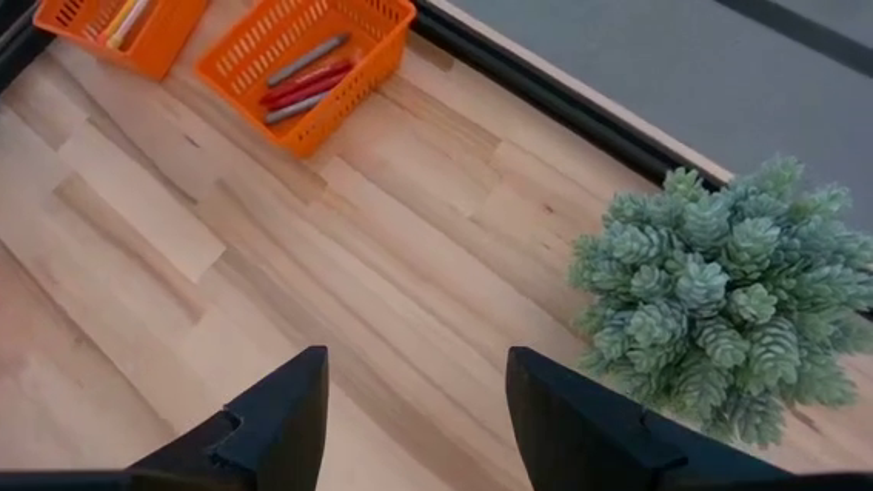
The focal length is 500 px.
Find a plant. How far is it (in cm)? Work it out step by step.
Pixel: (727, 279)
Edge pixels: (713, 192), (741, 438)
Size in pixels = √((741 − 713)² + (438 − 192)²) = 248 px
Physical size ≈ 12.1 cm
Depth = focal length × physical size ÷ size in pixels = 500 × 12.1 ÷ 248 = 24.4 cm
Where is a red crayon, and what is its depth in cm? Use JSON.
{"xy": [324, 70], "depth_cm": 43.9}
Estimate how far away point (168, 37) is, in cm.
45.4
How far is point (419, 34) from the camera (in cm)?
44.2
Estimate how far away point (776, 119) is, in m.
1.19
